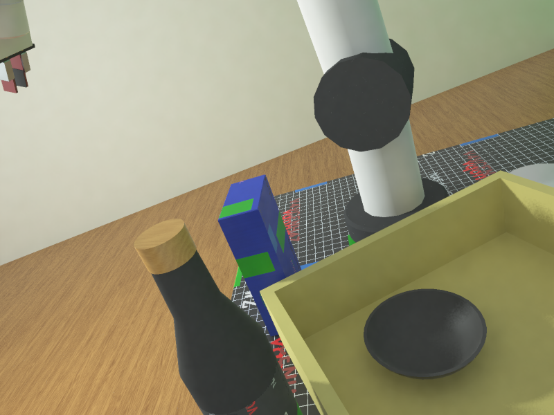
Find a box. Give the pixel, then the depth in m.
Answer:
(257, 238), 0.419 m

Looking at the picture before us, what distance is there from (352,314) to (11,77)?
59.6 centimetres

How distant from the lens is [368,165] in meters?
0.52

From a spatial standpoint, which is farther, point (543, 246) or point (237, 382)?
point (543, 246)

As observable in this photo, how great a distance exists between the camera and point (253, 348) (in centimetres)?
26.2

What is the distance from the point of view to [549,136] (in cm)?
66.2

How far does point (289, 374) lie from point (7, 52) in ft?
1.95

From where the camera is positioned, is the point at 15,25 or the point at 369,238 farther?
the point at 15,25

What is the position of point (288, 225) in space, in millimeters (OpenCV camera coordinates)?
(18, 30, 689)

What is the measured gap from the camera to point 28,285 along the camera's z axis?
234.8 centimetres

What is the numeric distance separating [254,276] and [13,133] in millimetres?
2588

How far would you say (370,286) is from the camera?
0.46 meters

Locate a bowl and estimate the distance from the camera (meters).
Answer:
(425, 333), 0.403 meters

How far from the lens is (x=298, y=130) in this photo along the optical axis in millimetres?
2792

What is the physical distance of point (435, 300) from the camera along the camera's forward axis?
41.5cm

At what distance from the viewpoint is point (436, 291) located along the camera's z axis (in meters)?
0.41

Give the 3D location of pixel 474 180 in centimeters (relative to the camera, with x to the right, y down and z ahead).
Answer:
(28.7, -3.9, 62.2)

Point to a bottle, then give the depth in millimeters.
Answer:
(213, 332), 250 millimeters

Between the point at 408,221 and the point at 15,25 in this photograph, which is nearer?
the point at 408,221

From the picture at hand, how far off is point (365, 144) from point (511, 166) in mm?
276
